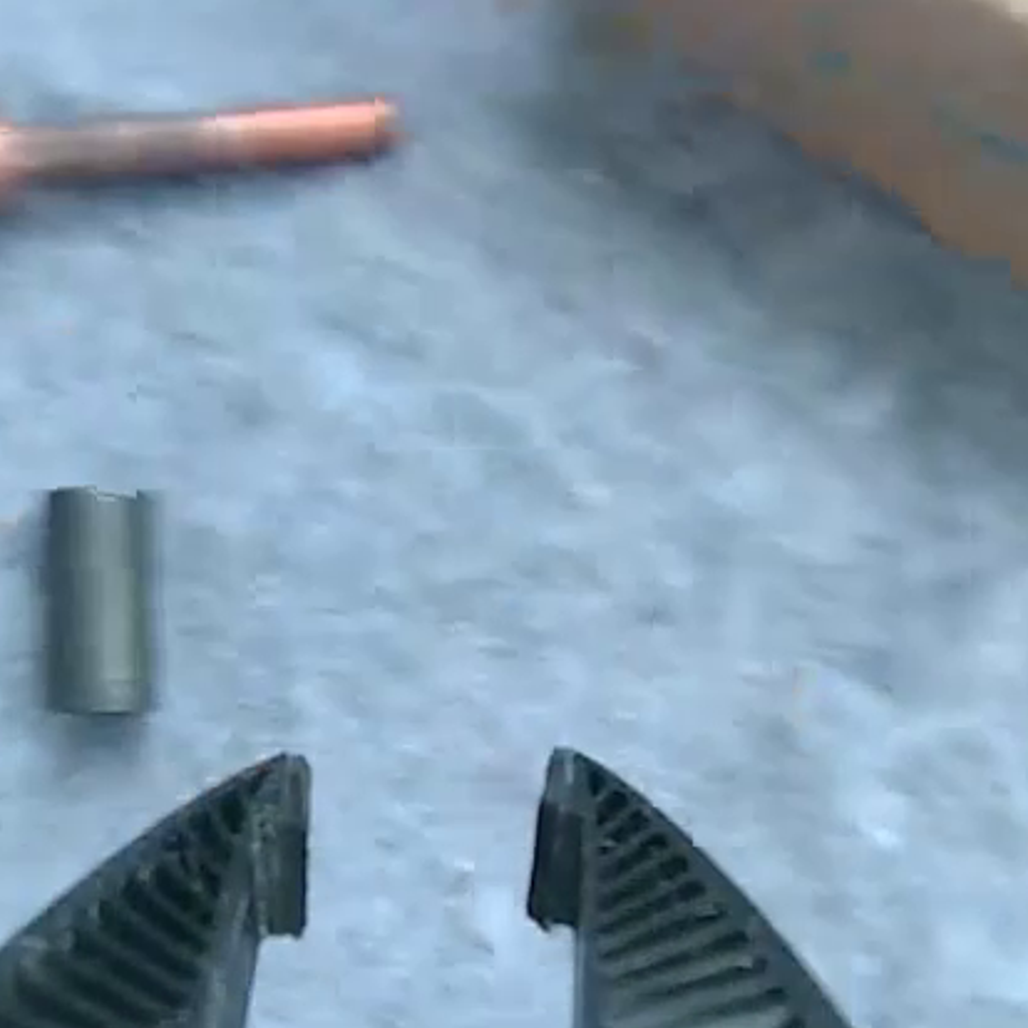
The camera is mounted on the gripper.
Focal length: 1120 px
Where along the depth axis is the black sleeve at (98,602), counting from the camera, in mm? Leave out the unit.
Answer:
168
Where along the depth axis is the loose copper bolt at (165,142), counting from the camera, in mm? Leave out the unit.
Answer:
180
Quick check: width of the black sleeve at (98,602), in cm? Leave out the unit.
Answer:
1.7
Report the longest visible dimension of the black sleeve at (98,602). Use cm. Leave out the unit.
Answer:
3.4
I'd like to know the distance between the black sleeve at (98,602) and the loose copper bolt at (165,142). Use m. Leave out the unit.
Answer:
0.075
